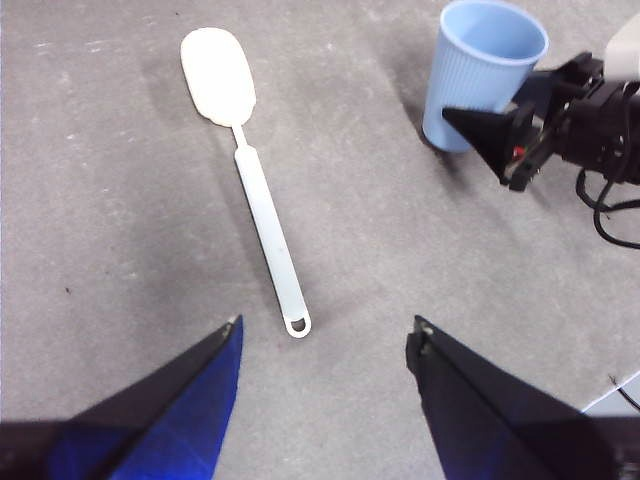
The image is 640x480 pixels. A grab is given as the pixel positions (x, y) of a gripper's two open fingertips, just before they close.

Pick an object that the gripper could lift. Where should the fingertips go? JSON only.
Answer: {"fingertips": [[219, 144], [259, 137]]}

